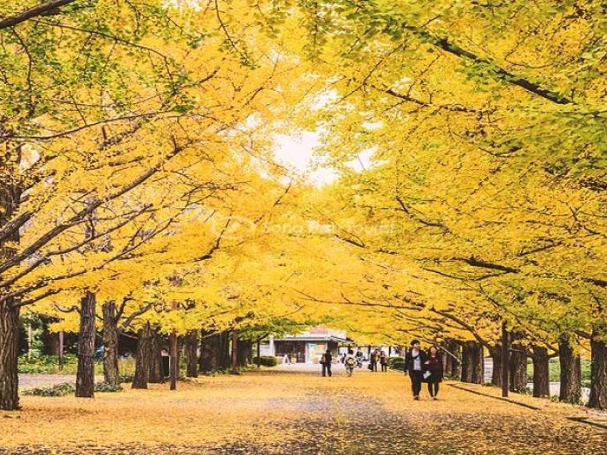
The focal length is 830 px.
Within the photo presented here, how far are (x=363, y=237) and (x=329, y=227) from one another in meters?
1.99

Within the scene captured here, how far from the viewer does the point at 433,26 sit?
747cm

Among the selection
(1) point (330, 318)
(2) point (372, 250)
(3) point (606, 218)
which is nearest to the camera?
(3) point (606, 218)

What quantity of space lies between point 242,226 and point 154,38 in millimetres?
4867

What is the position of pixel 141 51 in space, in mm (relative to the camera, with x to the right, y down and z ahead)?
(-1667, -1815, 8513)

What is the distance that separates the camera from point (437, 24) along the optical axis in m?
7.46

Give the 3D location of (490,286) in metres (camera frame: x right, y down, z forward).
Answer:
(4.35, 1.37, 19.24)

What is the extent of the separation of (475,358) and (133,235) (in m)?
27.3

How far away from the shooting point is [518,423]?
16960mm

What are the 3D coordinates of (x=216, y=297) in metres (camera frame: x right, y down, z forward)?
(-2.91, 2.34, 27.76)

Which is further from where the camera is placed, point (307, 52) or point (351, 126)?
point (351, 126)

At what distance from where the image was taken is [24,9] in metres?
8.35

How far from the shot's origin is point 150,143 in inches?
497

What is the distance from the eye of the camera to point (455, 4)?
6.66 meters

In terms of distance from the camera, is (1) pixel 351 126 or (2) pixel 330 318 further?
(2) pixel 330 318

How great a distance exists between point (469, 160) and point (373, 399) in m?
15.9

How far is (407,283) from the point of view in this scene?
24.5 m

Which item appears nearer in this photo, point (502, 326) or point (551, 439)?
point (551, 439)

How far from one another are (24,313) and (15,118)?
41583 mm

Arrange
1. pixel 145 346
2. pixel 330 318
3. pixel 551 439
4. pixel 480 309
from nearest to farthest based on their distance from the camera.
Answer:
1. pixel 551 439
2. pixel 480 309
3. pixel 145 346
4. pixel 330 318

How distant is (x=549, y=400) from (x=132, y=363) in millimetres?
31767

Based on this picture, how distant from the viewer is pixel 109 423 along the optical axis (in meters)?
15.7

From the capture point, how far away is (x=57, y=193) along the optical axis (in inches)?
538
